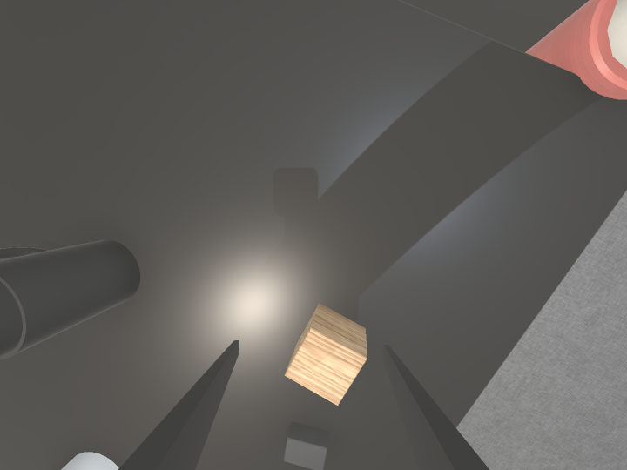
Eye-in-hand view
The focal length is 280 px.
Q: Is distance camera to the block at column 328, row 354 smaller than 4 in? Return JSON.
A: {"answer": false}
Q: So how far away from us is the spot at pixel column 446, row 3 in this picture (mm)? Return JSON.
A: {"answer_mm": 503}
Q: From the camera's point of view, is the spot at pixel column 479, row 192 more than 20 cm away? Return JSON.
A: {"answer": true}
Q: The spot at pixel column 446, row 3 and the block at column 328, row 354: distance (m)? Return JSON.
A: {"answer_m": 0.627}
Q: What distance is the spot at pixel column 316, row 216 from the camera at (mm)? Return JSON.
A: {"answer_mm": 270}
